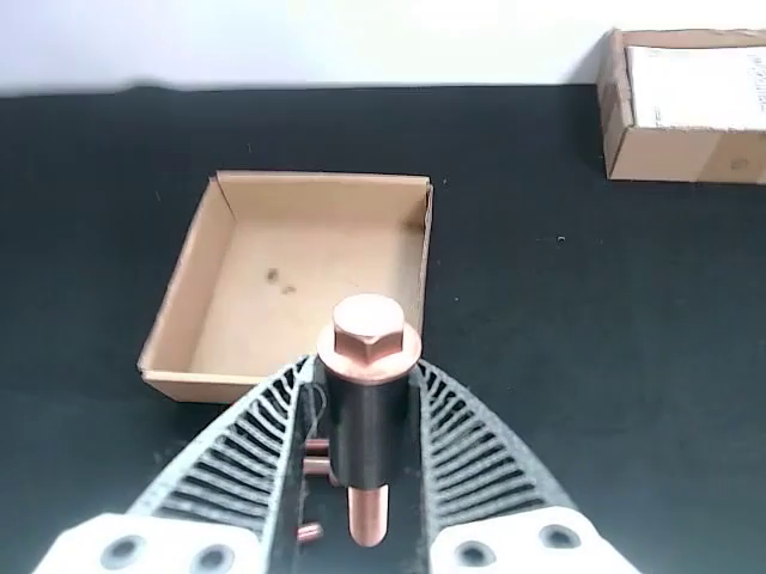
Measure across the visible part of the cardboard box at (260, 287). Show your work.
Physical size ≈ 16.6 cm
Opposite edges: (169, 285), (422, 292)
Size in pixels = √((422 − 169)² + (292 − 285)²) = 253 px
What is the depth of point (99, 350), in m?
0.383
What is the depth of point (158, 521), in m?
0.076
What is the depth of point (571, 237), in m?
0.384
